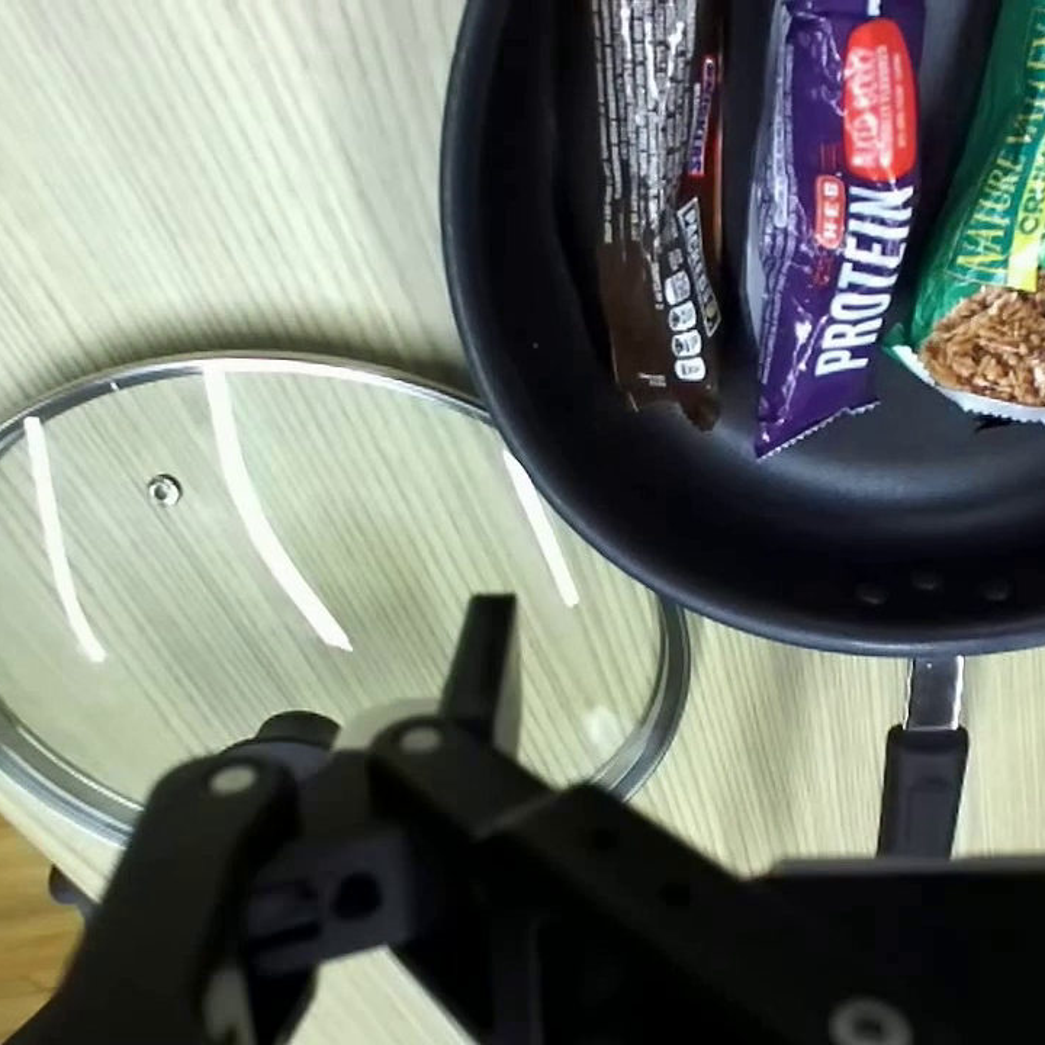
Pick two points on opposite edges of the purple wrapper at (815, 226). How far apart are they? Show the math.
Physical size: about 4.2 cm
Edge pixels: (750, 222), (909, 233)
Apparent size = sqrt((909 - 750)^2 + (233 - 222)^2) = 159 px
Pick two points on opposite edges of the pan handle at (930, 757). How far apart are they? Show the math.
Physical size: about 2.7 cm
Edge pixels: (886, 753), (967, 761)
Apparent size = sqrt((967 - 886)^2 + (761 - 753)^2) = 81 px
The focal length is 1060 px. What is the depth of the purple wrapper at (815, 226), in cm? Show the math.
Depth = focal length * physical size / apparent size = 1060 * 4.2 / 159 = 28.0 cm
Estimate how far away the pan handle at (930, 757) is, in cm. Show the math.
Depth = focal length * physical size / apparent size = 1060 * 2.7 / 81 = 35.3 cm
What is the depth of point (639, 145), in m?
0.266
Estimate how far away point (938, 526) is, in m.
0.347
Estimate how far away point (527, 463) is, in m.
0.282
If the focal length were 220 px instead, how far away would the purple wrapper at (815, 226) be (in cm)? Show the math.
Depth = focal length * physical size / apparent size = 220 * 4.2 / 159 = 5.8 cm
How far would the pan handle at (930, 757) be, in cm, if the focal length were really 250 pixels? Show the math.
Depth = focal length * physical size / apparent size = 250 * 2.7 / 81 = 8.3 cm
